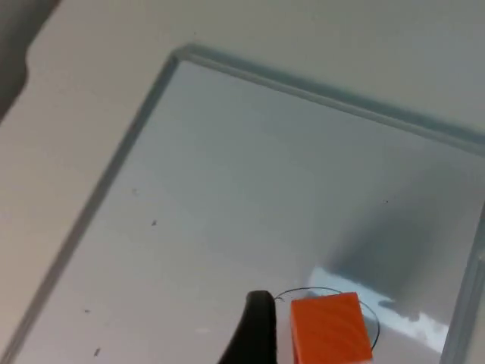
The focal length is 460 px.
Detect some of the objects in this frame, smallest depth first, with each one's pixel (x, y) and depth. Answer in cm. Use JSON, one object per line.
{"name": "orange block", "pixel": [327, 329], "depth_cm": 34.6}
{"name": "whiteboard", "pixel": [229, 187], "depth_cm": 50.0}

